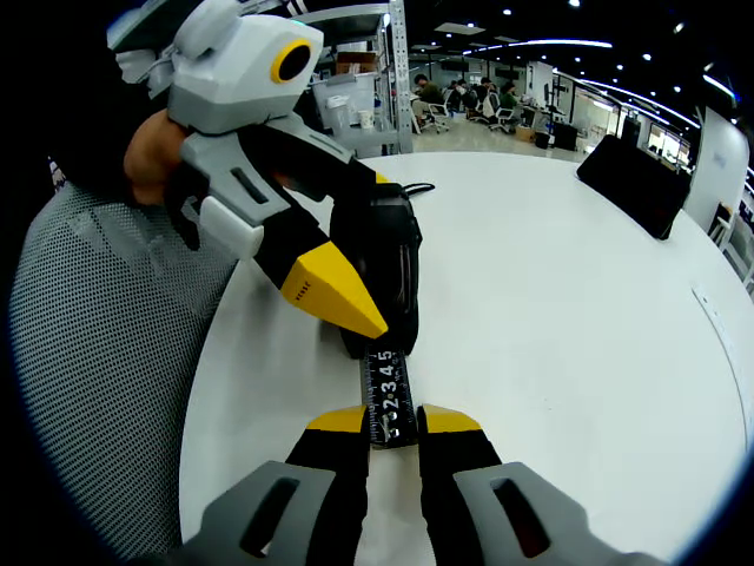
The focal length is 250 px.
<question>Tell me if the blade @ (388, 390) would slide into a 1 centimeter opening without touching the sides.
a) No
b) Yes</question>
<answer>a</answer>
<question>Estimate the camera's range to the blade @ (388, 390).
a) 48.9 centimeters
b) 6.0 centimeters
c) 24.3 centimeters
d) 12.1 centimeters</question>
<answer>d</answer>
